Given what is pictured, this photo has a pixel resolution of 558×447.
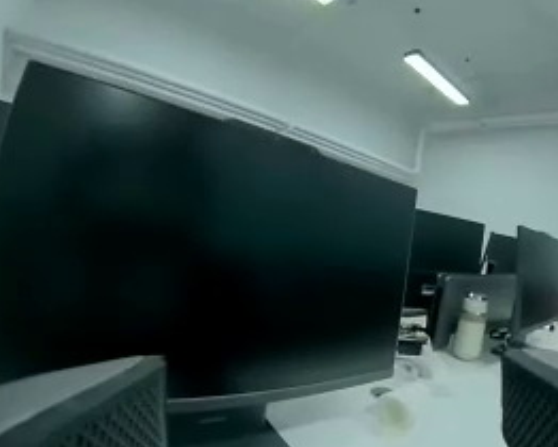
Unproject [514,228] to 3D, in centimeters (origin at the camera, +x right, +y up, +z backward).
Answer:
(284.8, -10.7, -326.1)

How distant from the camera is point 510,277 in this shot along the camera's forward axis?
1.082m

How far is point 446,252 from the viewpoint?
3.656ft

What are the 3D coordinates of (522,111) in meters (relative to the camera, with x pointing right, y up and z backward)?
(3.080, 1.443, -3.209)

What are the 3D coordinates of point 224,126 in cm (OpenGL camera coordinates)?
(-6.0, 10.3, -34.1)

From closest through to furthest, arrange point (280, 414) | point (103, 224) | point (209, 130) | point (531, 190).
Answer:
point (103, 224) < point (209, 130) < point (280, 414) < point (531, 190)

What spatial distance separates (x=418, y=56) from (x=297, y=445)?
3.106 metres

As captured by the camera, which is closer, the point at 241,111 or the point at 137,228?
the point at 137,228

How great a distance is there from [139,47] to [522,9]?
357.5 centimetres

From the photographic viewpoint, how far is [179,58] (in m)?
2.835

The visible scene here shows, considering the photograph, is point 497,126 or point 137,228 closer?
point 137,228

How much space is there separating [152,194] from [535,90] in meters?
4.625

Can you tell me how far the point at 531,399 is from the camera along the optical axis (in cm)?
6.1

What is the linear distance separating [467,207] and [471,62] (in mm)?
1910

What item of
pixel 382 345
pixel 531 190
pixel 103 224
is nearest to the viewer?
pixel 103 224

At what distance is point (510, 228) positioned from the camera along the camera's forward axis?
3307 millimetres

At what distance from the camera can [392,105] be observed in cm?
416.8

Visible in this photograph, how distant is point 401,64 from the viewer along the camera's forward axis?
3.494 m

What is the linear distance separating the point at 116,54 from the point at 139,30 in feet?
1.008

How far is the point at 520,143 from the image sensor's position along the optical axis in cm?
328.2

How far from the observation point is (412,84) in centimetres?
385.1

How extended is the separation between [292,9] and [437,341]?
334.3 centimetres

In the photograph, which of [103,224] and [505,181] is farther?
[505,181]
